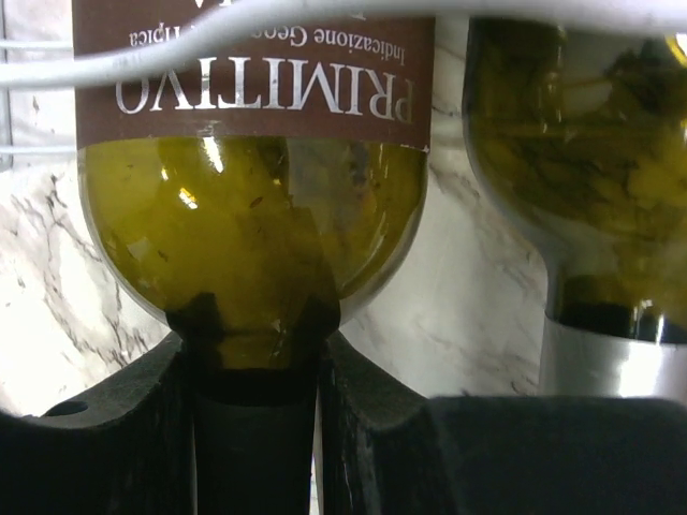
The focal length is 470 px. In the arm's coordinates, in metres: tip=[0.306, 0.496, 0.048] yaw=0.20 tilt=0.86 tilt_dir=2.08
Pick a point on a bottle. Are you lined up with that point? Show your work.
Bottle: pixel (252, 155)
Where the gripper would land, going straight down: (289, 306)
Error right in the image ~ 0.024 m (measured in the arm's xy plane; from this camera angle, the point appears left of the landing spot)
Error up in the image ~ 0.041 m
Image right, in the arm's axes = (cos(yaw), sin(yaw)) = (cos(0.20), sin(0.20)) = (0.980, 0.199)
Image up, in the arm's axes = (-sin(yaw), cos(yaw)) = (-0.199, 0.980)
Move = error right * image right + error up * image up = 0.024 * (0.980, 0.199) + 0.041 * (-0.199, 0.980) = (0.015, 0.045) m
New position = tip + move = (0.306, 0.496) + (0.015, 0.045) = (0.321, 0.541) m
Distance to move = sqrt(0.015**2 + 0.045**2) = 0.047 m
Lined up (within 0.02 m)? 0.047 >= 0.02, so no
